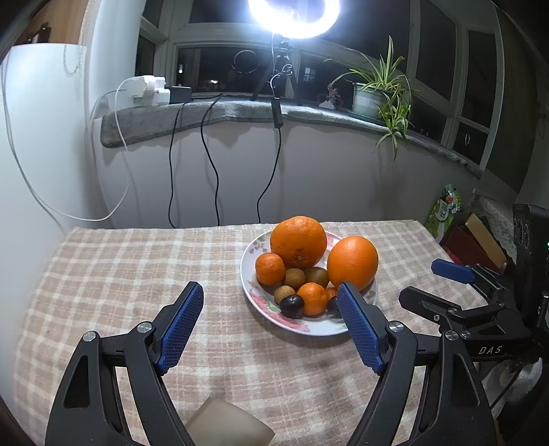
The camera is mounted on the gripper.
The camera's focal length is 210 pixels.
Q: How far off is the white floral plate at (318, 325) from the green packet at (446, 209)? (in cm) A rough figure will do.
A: roughly 82cm
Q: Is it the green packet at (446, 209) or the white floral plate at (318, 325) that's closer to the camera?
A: The nearer one is the white floral plate.
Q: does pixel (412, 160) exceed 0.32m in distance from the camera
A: Yep
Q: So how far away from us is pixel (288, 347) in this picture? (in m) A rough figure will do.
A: Roughly 0.20m from the viewpoint.
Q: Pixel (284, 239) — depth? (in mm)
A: Somewhere near 253mm.
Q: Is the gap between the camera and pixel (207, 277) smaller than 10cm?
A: Nope
